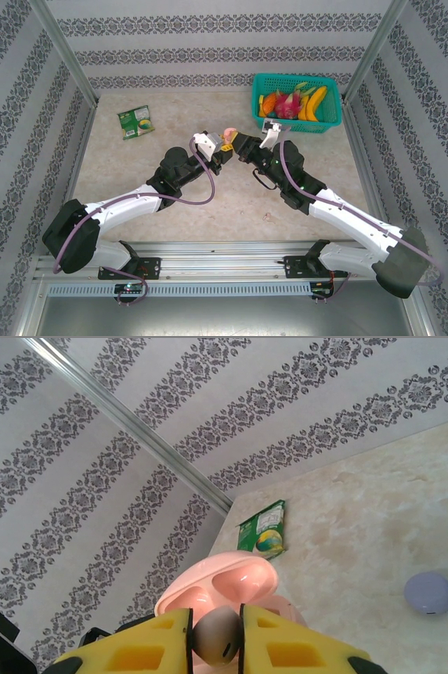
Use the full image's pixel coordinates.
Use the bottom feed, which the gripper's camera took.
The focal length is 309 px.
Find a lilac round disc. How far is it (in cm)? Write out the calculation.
Pixel: (430, 593)
Opposite edges: (429, 571), (431, 613)
Span in the image = sqrt((431 - 429)**2 + (613 - 571)**2) = 42 px
Real span ~ 4.8 cm
Depth = focal length * real span / span in the image = 309 * 4.8 / 42 = 35.3 cm
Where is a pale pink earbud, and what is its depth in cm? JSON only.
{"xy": [216, 636], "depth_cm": 8.5}
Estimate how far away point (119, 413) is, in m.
0.801
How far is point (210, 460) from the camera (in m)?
0.839
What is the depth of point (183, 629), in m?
0.076
